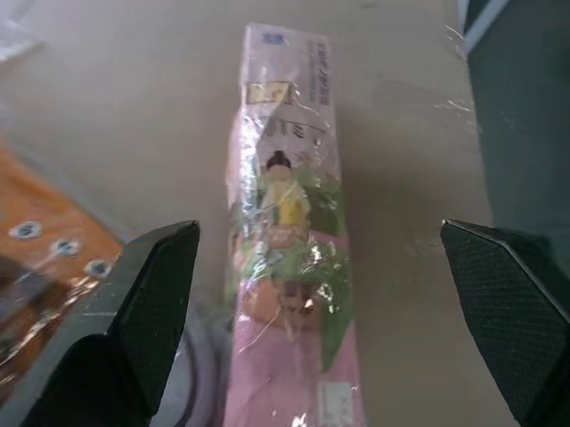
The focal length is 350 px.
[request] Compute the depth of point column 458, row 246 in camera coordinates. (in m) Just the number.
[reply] 0.094
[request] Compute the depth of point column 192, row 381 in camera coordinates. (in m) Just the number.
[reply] 0.140
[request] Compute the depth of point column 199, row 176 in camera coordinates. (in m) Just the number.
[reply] 0.223
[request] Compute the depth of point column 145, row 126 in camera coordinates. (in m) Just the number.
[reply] 0.235
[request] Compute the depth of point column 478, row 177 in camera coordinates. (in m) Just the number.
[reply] 0.265
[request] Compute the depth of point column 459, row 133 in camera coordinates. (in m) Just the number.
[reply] 0.285
